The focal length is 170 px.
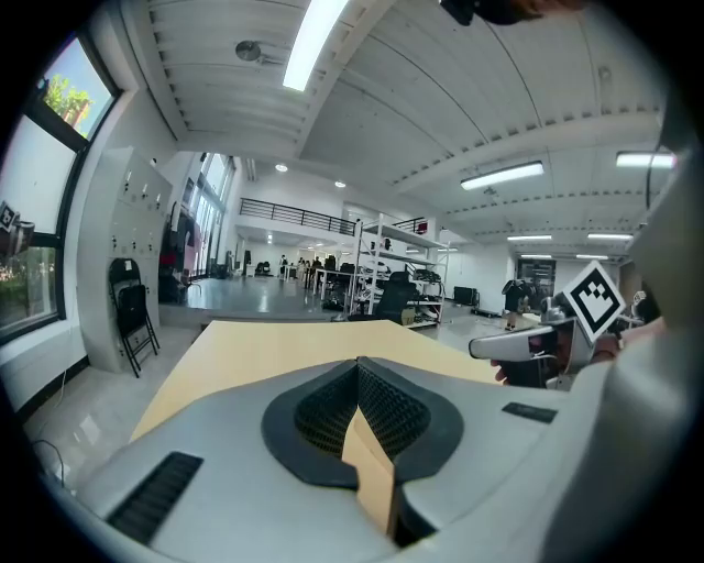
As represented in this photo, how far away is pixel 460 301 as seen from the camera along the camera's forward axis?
532.6cm

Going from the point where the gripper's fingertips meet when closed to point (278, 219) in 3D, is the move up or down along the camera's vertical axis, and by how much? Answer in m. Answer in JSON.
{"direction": "up", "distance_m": 1.787}

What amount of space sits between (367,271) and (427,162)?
77.13 inches

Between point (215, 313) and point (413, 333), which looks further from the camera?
point (215, 313)

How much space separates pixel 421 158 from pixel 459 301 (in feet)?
16.511

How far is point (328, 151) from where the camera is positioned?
6.815 ft

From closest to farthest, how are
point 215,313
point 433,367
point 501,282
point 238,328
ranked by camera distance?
point 433,367, point 238,328, point 215,313, point 501,282

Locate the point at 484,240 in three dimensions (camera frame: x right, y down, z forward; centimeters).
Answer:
(415.6, -130.7, 442.3)

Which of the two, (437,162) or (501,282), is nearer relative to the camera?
(437,162)

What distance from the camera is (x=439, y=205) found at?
10.878ft

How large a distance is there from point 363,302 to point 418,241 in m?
1.850

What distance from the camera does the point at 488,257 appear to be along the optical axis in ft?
15.411

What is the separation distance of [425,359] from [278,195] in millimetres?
5076

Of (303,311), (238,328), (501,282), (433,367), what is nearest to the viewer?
(433,367)

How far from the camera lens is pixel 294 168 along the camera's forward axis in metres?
2.218

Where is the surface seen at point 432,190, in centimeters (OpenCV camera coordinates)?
(151.3, -174.3, 279.0)

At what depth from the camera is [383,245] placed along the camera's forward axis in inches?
100.85

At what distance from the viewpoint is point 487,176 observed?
1582mm

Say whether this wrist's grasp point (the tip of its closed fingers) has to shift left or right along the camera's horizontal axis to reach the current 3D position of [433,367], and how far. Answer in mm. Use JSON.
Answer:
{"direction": "right", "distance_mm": 265}

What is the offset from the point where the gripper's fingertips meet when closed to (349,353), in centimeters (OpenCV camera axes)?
(-2.5, 20.6, 45.5)

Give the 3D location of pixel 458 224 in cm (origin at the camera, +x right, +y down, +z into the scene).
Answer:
(289.6, -157.2, 405.8)

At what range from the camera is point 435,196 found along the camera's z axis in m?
2.981

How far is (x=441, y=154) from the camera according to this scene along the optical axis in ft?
5.896

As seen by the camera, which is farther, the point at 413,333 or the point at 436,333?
the point at 436,333

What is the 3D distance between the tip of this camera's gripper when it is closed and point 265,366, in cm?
42.9

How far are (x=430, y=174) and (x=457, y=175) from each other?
1.527ft

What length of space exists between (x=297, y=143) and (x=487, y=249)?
6088 mm
